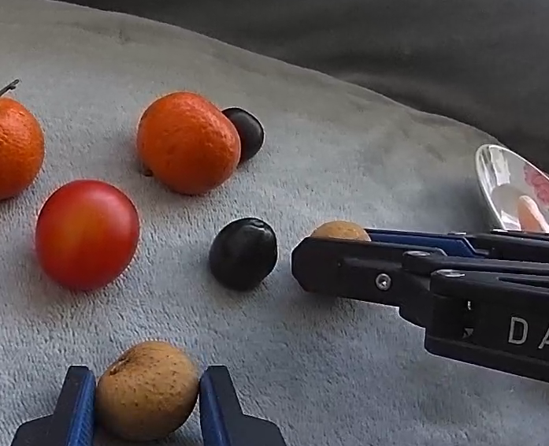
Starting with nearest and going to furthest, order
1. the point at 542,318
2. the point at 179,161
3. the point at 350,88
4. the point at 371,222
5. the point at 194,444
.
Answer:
the point at 542,318 → the point at 194,444 → the point at 179,161 → the point at 371,222 → the point at 350,88

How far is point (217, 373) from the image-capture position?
0.380 feet

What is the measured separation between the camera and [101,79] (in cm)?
21.5

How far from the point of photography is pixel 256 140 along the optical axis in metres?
0.218

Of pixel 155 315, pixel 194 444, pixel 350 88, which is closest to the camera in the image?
pixel 194 444

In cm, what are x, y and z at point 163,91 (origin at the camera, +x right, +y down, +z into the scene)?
(-5.3, -6.5, 22.9)

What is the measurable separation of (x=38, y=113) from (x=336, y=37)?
25.3 centimetres

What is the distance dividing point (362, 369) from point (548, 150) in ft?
1.495

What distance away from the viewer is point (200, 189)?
18.6cm

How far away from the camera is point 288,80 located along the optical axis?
11.81 inches

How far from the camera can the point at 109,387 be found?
0.356ft

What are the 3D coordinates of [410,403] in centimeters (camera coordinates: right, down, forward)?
(5.3, 6.4, 16.7)

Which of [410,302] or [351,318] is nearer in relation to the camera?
[410,302]

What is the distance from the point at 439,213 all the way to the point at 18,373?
0.237 m

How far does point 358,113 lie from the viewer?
31.1cm

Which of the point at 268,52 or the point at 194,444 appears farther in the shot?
the point at 268,52

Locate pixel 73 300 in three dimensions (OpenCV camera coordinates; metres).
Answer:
(-0.059, 0.023, 0.133)

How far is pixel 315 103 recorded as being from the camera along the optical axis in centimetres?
29.5

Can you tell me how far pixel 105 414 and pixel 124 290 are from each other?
0.047 metres

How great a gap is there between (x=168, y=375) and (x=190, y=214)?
0.267 ft

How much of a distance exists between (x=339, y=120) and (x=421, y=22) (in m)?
0.151

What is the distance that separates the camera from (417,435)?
15.7 centimetres

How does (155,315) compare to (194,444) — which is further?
(155,315)
